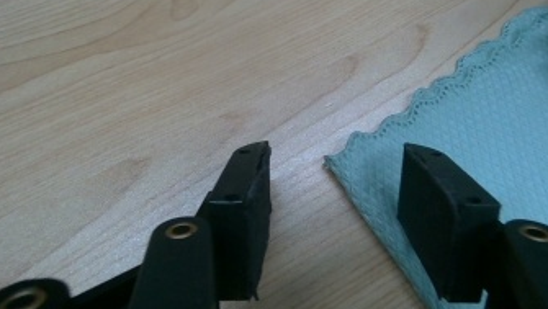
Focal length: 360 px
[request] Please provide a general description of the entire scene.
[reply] The photograph shows a light wooden surface with a teal, textured cloth with a scalloped edge lying on the right side. Two black gripper fingers extend into view from the bottom of the image, with brass-coloured round fittings visible near them.
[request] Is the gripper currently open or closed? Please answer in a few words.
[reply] The gripper is open.
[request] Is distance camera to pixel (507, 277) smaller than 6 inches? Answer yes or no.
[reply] yes
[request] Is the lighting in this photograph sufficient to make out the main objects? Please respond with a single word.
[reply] Yes
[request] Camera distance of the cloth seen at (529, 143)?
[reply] The cloth seen at (529, 143) is at a depth of 4.5 inches.
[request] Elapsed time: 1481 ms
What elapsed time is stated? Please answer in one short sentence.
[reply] The stated elapsed time is 1481 ms.
